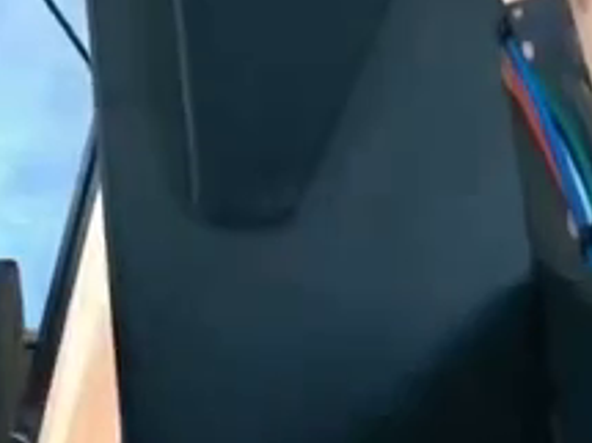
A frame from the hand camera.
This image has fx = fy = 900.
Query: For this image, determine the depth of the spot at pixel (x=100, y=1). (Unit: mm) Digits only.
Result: 105
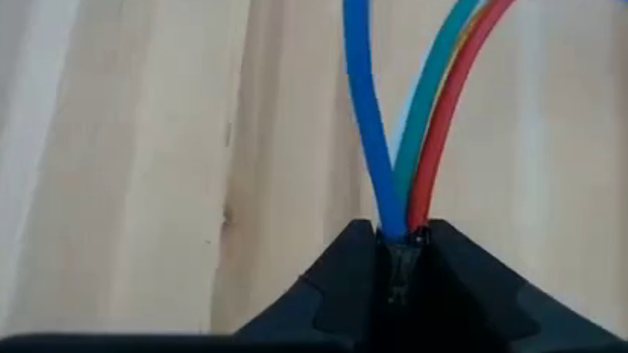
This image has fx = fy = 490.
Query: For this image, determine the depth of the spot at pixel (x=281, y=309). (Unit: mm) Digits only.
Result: 66
